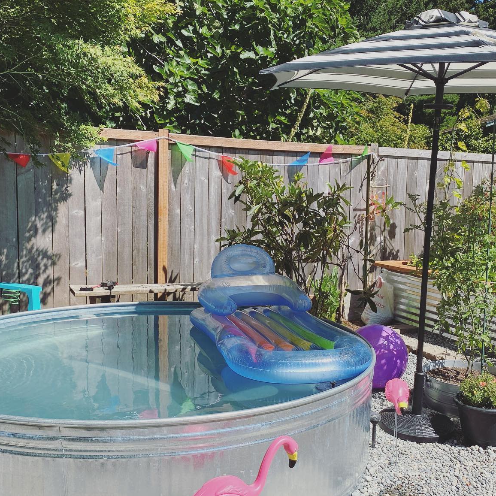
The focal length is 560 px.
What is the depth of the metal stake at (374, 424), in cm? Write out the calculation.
Endpoints: (377, 412), (371, 447)
Actual span ≈ 20.8 cm
Span in pixels = √((377 - 371)² + (447 - 412)²) = 36 px
Distance from the camera = focal length · actual span / span in pixels = 560 · 20.8 / 36 = 323.6 cm
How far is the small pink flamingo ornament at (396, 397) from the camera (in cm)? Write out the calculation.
Endpoints: (397, 378), (397, 414)
Actual span ≈ 20.1 cm
Span in pixels = 414 - 378 = 36 px
Distance from the camera = focal length · actual span / span in pixels = 560 · 20.1 / 36 = 312.7 cm
